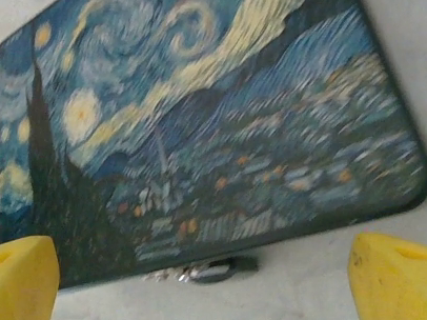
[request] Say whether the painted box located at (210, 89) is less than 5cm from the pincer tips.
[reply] no
